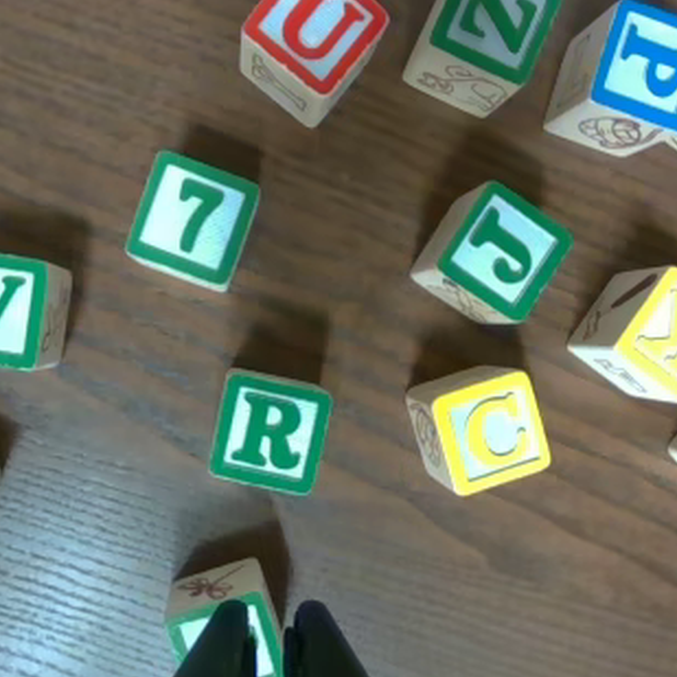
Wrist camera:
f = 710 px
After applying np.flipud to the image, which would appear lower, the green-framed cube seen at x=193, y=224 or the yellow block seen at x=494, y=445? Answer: The green-framed cube.
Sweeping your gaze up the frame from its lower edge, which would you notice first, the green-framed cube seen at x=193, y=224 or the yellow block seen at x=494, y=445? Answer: The yellow block.
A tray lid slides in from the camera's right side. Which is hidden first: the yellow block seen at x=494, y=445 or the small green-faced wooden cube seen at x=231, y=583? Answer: The yellow block.
